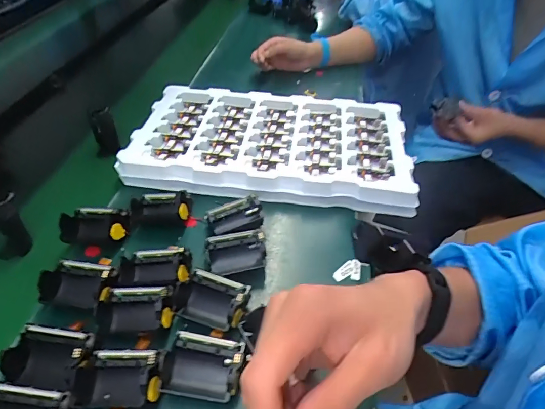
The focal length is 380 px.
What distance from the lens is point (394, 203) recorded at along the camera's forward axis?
1.696ft

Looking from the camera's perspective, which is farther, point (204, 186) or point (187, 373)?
point (204, 186)

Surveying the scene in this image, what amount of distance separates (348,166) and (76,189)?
1.443 feet

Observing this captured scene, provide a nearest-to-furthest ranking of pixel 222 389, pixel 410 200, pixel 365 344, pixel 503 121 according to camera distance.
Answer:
pixel 365 344, pixel 222 389, pixel 410 200, pixel 503 121

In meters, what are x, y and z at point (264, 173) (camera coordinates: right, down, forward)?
(-0.011, -0.044, 0.531)

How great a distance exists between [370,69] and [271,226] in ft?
1.780

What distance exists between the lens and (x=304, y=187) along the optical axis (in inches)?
20.60

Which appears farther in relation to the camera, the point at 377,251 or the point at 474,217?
the point at 474,217

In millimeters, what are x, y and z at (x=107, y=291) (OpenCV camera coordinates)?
(-174, 92, 397)

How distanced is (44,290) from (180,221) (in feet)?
0.551

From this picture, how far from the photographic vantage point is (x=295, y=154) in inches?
22.28

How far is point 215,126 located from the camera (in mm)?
640

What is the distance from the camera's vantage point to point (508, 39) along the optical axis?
2.232 ft

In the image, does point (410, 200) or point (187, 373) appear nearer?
point (187, 373)

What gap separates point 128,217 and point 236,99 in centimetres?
30.8

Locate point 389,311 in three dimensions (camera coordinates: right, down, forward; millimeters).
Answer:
(68, 62, 219)

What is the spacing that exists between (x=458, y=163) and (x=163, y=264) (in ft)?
2.220

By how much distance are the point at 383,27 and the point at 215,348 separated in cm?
69.2

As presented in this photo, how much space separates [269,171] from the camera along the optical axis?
53.9cm

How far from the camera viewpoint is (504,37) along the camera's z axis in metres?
0.684

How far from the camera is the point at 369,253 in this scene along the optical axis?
1.012 feet

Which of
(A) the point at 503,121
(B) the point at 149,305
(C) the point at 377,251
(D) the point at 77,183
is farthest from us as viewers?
(A) the point at 503,121

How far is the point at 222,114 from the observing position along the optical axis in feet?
2.172
